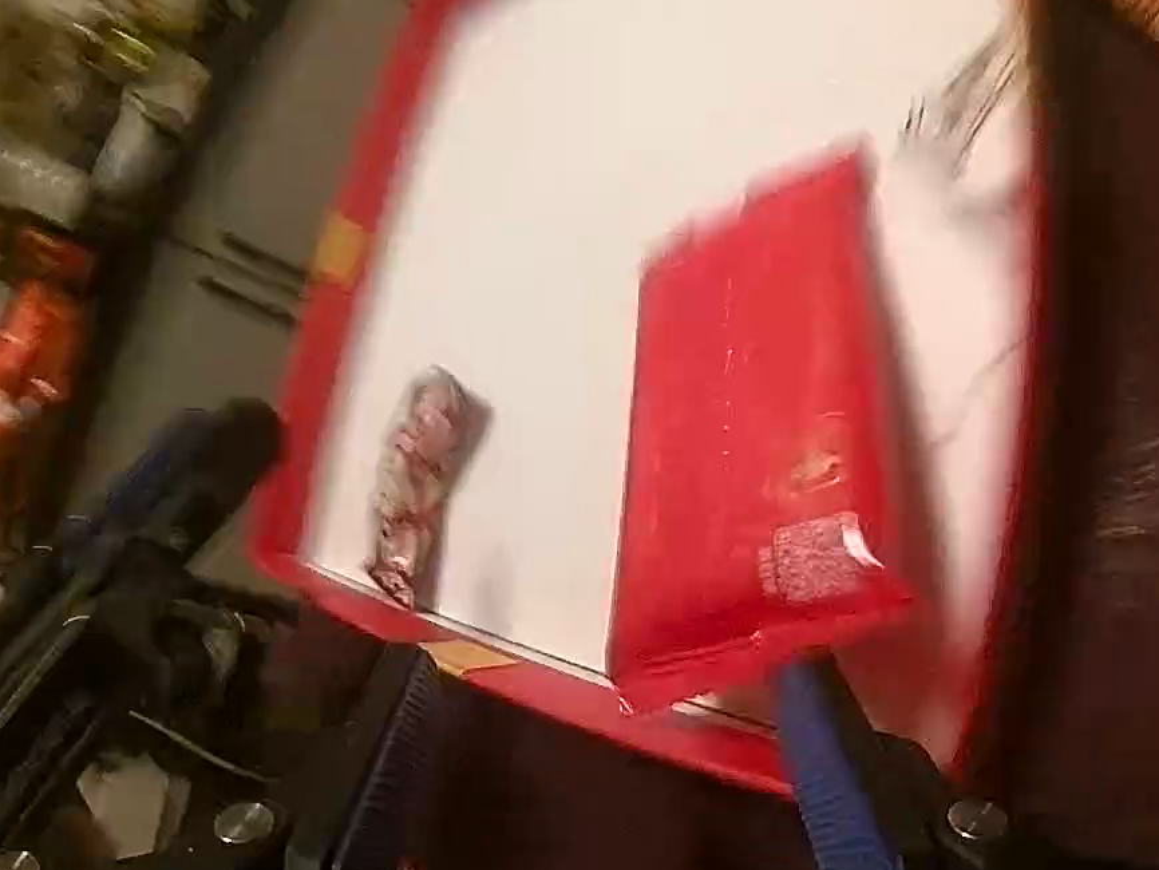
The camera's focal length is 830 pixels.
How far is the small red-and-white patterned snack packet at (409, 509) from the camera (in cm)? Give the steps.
True size: about 7.2 cm
Edges: (383, 591), (452, 377)
Size in the image = sqrt((452 - 383)^2 + (591 - 377)^2) = 225 px
Distance = focal length * true size / size in the image = 830 * 7.2 / 225 = 26.6 cm
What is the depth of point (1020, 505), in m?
0.132
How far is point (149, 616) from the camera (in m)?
0.173
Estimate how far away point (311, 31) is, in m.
0.826
